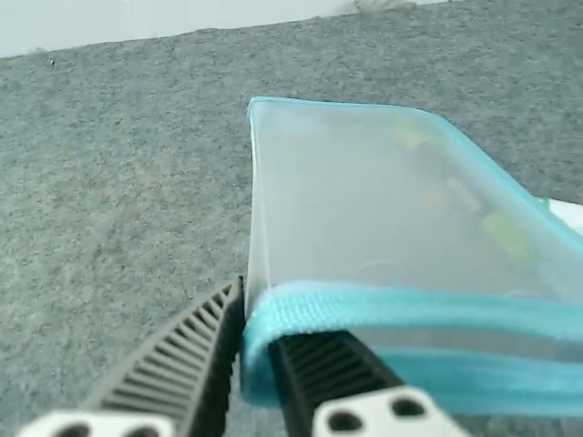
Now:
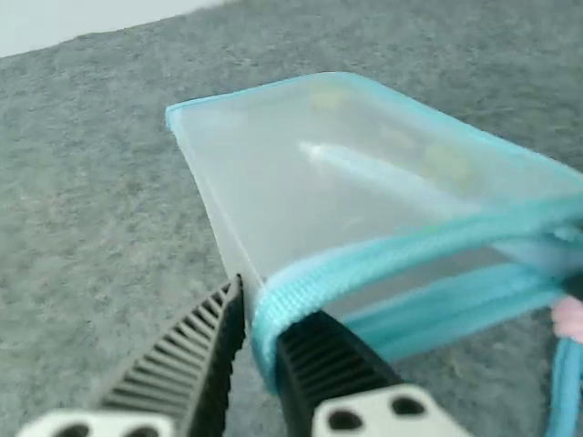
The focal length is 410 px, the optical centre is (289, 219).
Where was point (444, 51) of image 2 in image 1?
[568, 91]
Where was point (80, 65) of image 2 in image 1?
[200, 57]
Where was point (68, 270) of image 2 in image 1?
[178, 249]
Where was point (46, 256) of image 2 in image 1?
[159, 232]
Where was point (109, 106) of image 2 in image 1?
[224, 100]
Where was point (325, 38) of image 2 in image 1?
[442, 61]
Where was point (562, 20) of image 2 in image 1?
out of view
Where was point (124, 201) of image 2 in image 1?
[233, 193]
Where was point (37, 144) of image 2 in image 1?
[156, 126]
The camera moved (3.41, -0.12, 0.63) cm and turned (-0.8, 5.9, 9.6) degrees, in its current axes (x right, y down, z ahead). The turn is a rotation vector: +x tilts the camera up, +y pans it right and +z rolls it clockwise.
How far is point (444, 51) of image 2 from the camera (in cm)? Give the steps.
In image 1: (568, 91)
Lens distortion: small
Corrected for the turn = (568, 91) rotated by (0.8, -5.9, -9.6) degrees = (488, 53)
Disparity in x = 488 - 444 = 44 px
Pixels from centre = 488 - 289 = 199 px
Depth = (focal length · move right - pixels from centre · move ahead) / disparity = (410 · 3.41 - 199 · 0.63) / 44 = (1398.1 - 125.37) / 44 = 1272.73 / 44 = 28.9 cm
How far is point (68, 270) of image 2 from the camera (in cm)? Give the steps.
In image 1: (178, 249)
Lens distortion: small
Corrected for the turn = (178, 249) rotated by (0.8, -5.9, -9.6) degrees = (138, 266)
Disparity in x = 138 - 68 = 70 px
Pixels from centre = 138 - 289 = -151 px
Depth = (focal length · move right - pixels from centre · move ahead) / disparity = (410 · 3.41 - (-151) · 0.63) / 70 = (1398.1 - (-95.13)) / 70 = 1493.23 / 70 = 21.3 cm
